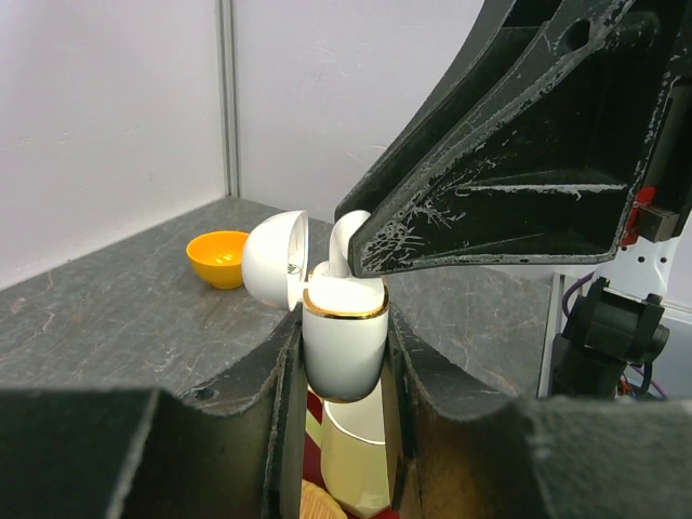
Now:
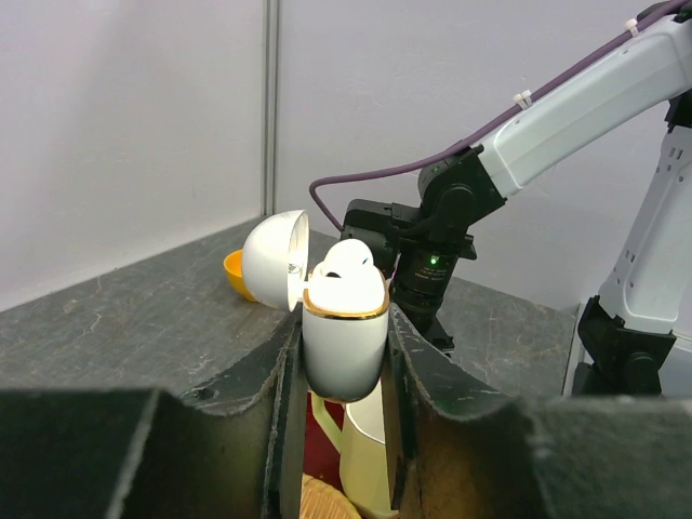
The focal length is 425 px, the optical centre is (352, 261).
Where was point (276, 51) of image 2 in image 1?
[230, 17]
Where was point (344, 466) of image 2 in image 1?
[325, 463]
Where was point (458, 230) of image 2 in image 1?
moved
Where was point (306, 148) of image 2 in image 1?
[269, 123]
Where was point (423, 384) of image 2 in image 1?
on the gripper
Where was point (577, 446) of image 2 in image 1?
on the gripper
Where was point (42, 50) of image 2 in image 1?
out of view
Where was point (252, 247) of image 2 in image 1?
moved
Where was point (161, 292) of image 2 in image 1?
[121, 284]
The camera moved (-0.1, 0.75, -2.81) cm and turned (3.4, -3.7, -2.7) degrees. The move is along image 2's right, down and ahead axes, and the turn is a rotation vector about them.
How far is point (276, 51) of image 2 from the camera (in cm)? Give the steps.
Match in image 1: (230, 17)
Lens distortion: small
Corrected for the turn = (230, 17) rotated by (-3.4, 3.7, 2.7) degrees = (273, 48)
Shift in x = 273 - 276 = -3 px, too small to triangulate
Estimated depth ≈ 91.2 cm
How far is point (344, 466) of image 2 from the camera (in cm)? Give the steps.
Match in image 1: (325, 463)
Lens distortion: small
Corrected for the turn = (325, 463) rotated by (-3.4, 3.7, 2.7) degrees = (342, 493)
Shift in y = 493 - 466 = 27 px
Pixels from centre = 493 - 261 = 232 px
Depth = (focal length · move down - pixels from centre · move ahead) / shift = (425 · 0.75 - 232 · (-2.81)) / 27 = (318.75 - (-651.92)) / 27 = 970.67 / 27 = 36.0 cm
